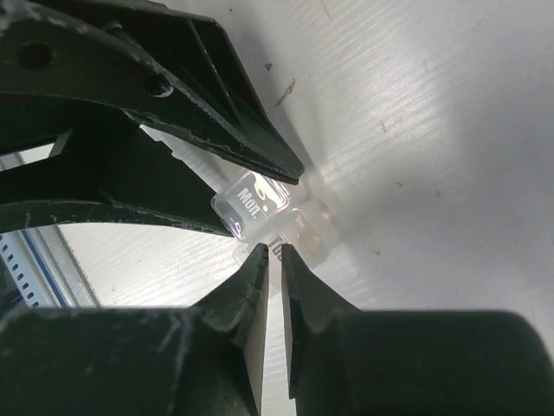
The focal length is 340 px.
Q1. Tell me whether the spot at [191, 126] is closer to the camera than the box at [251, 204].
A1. yes

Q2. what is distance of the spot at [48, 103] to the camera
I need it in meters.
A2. 0.115 m

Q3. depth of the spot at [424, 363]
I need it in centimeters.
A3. 3.1 cm

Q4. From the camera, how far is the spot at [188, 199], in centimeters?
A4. 16.8 cm

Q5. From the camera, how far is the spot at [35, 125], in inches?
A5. 4.7 in

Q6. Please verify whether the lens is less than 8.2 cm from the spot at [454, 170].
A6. no

